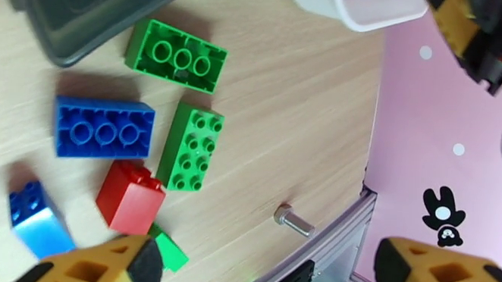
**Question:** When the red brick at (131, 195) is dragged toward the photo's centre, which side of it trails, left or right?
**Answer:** left

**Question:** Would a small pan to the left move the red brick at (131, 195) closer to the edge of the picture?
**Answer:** no

